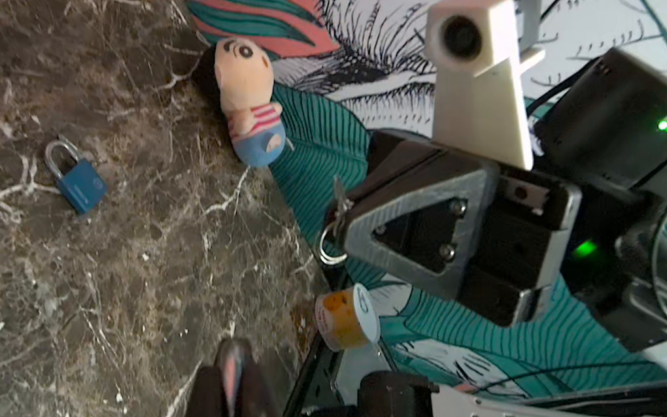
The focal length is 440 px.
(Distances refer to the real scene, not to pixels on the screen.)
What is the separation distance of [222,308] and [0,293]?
0.800 ft

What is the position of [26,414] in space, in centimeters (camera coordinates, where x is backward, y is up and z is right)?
(-27.6, -13.0, -20.4)

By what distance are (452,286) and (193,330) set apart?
0.292 metres

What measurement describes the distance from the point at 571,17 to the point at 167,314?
0.588 metres

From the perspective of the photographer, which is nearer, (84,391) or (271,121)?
(84,391)

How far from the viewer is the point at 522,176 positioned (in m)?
0.242

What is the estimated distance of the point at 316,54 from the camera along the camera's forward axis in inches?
27.20

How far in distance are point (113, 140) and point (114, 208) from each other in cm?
7.0

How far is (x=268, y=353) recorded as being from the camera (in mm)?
544

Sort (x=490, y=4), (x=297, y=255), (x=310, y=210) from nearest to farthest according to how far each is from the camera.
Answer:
1. (x=490, y=4)
2. (x=297, y=255)
3. (x=310, y=210)

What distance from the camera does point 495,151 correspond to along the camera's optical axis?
9.90 inches

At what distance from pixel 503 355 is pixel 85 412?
663mm

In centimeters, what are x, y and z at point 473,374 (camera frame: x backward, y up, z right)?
(-83.8, -24.3, 21.1)

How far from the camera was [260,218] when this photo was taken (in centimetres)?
62.5

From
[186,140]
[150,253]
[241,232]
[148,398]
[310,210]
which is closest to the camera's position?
[148,398]

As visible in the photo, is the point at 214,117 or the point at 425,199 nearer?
the point at 425,199

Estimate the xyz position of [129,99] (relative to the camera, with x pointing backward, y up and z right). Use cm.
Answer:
(-44.9, 11.2, -22.8)

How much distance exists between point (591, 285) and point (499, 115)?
0.128 metres

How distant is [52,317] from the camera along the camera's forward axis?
0.308 metres

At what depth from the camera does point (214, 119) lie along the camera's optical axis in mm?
596

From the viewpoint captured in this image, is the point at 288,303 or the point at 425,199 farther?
the point at 288,303

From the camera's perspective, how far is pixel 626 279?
0.306 meters

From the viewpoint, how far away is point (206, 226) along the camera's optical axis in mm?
509
